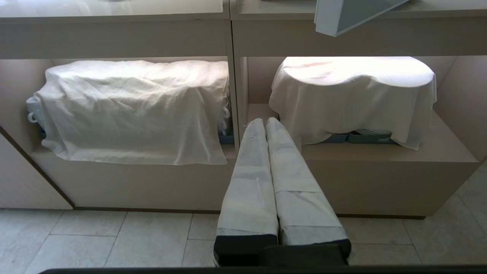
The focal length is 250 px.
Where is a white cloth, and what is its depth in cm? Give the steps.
Location: (339, 94)
Endpoints: (269, 101), (433, 103)
Size in the image = √((433 - 269)² + (103 - 101)²) = 164 px
True size ≈ 54.7 cm
Distance = focal length × true size / size in the image = 250 × 54.7 / 164 = 83.4 cm
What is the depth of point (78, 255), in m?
1.070
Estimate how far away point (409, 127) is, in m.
0.847
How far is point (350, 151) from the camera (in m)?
0.913
